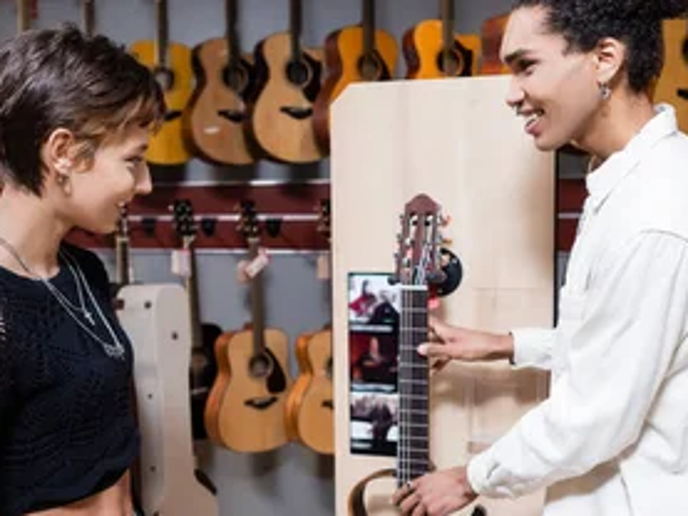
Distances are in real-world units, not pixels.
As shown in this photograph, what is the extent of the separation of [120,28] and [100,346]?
10.6ft

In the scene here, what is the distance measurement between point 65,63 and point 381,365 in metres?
0.89

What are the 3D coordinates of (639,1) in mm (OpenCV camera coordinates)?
(406, -351, 1416)

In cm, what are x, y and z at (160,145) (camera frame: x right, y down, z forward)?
(-69, -42, 397)

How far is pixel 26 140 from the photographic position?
1.24 meters

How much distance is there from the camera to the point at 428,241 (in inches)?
71.6

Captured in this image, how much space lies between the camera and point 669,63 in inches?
126

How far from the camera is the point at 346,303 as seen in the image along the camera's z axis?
1.94 meters

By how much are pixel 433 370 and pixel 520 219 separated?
316 millimetres

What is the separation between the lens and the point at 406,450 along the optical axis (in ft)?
5.89

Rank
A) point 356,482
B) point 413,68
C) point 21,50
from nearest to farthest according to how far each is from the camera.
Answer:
point 21,50 < point 356,482 < point 413,68

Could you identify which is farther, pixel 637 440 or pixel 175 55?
pixel 175 55

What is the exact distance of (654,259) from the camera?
1.28 metres

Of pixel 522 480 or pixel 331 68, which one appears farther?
pixel 331 68

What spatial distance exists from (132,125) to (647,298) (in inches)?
26.6

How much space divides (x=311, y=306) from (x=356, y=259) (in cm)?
208

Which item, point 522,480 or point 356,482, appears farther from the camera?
point 356,482

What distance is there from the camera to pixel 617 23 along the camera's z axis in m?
1.41

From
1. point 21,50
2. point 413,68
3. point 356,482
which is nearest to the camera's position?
point 21,50

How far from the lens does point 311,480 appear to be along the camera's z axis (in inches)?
159

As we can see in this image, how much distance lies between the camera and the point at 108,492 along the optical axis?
133cm

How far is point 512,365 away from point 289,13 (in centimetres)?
247

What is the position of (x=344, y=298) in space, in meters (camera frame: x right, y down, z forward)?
(0.00, 0.08, 1.95)
